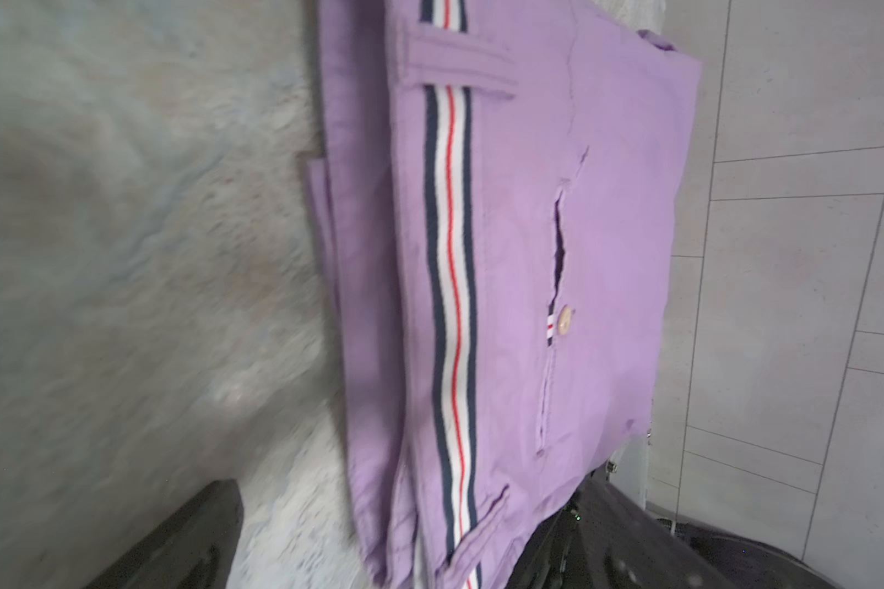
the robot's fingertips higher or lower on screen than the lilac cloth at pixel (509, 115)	Lower.
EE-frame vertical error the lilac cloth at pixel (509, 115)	Up: 7.6 cm.
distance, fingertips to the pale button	12.4 cm.
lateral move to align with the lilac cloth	Right: 3.0 cm.
